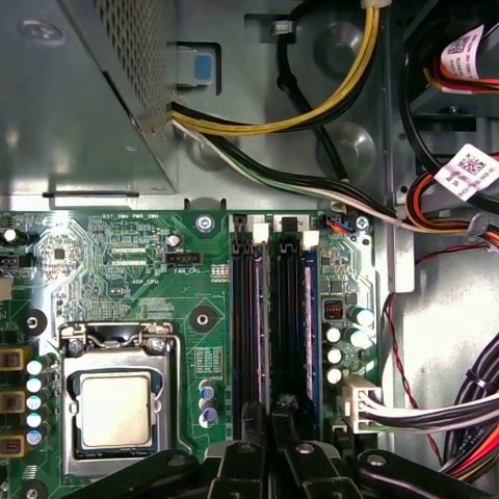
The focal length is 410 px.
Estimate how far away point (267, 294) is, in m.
0.17
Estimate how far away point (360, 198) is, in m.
0.19
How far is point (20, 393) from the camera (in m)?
0.17
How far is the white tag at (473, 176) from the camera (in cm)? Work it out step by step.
True size ≈ 1.3 cm
Opposite edges: (454, 156), (484, 187)
Size in pixels = √((484 - 454)² + (187 - 156)²) = 43 px
Depth = focal length × true size / size in pixels = 410 × 1.3 / 43 = 12.4 cm
